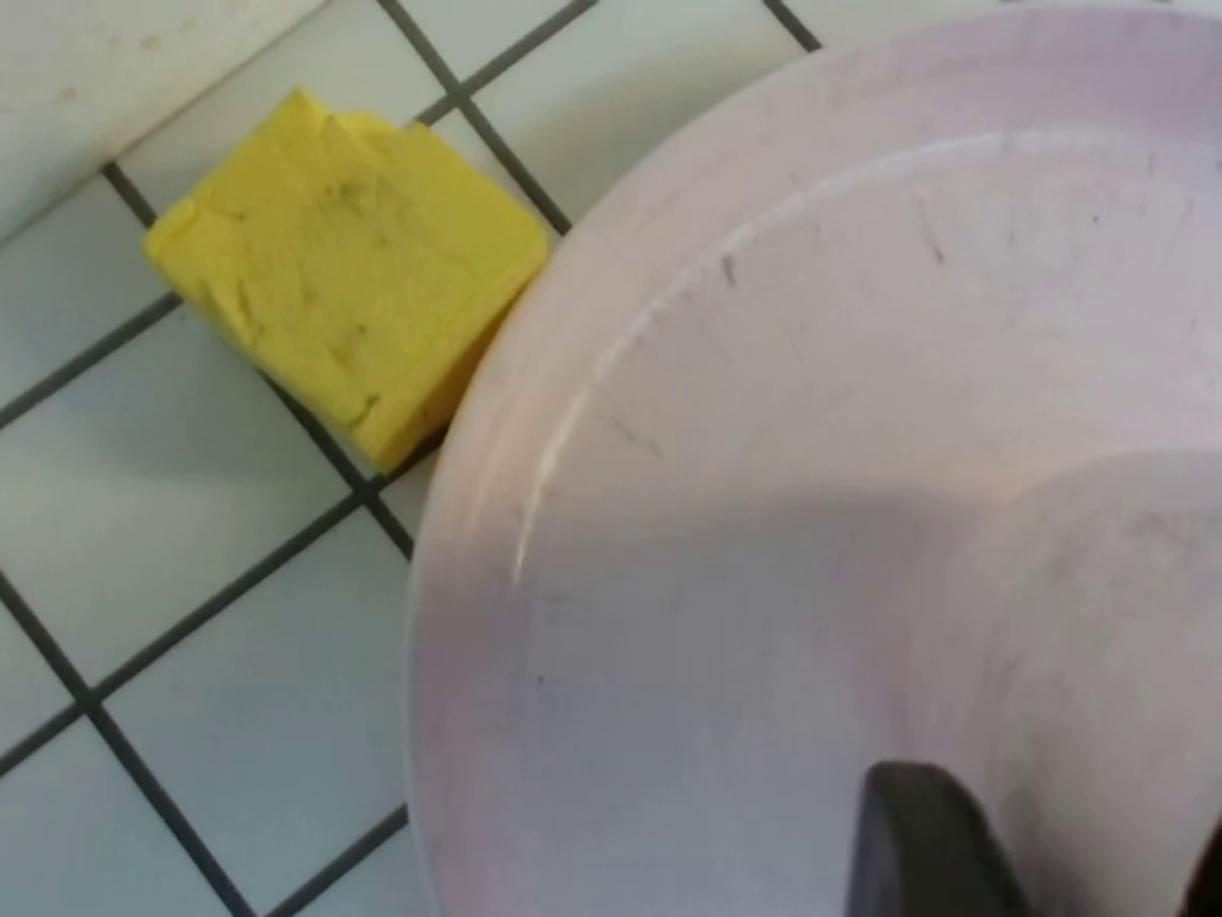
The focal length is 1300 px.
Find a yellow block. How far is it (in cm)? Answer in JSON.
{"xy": [357, 268], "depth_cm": 17.2}
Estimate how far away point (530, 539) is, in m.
0.183
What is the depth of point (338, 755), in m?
0.189
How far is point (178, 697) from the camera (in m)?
0.190
